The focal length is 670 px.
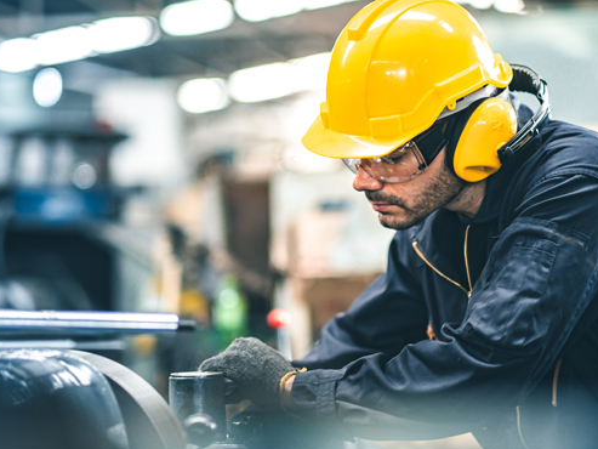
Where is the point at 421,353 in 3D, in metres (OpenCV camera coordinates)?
(0.21, 0.22, 1.13)

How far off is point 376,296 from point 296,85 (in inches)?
495

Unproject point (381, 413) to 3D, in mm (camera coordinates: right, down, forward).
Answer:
(142, 324, 1141)

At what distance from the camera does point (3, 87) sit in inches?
348

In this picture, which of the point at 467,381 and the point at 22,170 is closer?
the point at 467,381

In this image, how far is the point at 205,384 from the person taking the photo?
124 centimetres

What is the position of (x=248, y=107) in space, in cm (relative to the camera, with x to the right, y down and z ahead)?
(-106, -245, 1404)

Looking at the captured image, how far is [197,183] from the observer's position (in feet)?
19.4

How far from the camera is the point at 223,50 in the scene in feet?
40.2

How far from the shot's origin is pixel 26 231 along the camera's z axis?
18.0 feet

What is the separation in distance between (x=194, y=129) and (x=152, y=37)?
8.44 feet

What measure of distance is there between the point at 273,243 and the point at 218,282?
535 millimetres

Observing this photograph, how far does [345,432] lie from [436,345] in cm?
25

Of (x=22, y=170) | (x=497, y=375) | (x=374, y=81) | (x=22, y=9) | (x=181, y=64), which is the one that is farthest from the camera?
(x=181, y=64)

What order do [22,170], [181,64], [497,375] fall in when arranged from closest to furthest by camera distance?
[497,375]
[22,170]
[181,64]

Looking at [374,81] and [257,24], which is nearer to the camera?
[374,81]

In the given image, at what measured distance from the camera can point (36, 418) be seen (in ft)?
3.66

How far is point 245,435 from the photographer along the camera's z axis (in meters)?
1.30

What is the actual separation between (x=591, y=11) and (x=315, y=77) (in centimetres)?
908

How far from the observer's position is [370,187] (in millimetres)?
1382

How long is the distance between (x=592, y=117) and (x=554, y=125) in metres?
3.69

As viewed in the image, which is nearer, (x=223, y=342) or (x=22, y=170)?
(x=223, y=342)

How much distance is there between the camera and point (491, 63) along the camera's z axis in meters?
1.33
